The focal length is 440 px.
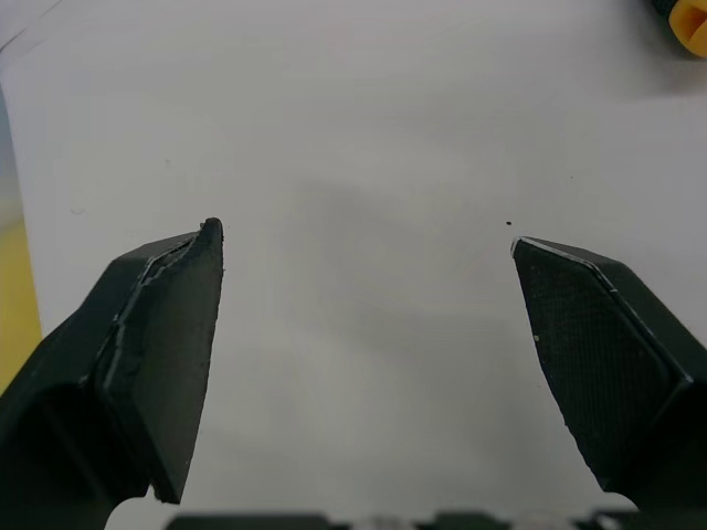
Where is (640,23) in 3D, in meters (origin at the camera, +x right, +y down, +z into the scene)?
(0.093, -0.077, 0.138)

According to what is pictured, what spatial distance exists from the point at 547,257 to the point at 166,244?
0.239 ft

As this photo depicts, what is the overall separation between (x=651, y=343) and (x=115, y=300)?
76 millimetres

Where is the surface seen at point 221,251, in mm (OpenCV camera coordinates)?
(-30, -3, 100)

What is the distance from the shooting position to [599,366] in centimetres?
6.8

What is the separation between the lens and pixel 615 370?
0.211 feet

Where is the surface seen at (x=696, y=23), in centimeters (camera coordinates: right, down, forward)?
(10.3, -7.2, 12.8)

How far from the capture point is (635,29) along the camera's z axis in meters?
0.138

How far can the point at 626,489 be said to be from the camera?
6.4cm

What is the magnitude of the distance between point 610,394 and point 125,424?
7.0 cm

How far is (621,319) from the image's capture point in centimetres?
6.4

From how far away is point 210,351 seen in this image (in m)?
0.086

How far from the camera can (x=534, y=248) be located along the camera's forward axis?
0.092m

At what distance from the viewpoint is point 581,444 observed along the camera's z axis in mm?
73

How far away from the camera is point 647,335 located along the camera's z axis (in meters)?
0.060

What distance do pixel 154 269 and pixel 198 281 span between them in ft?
0.046
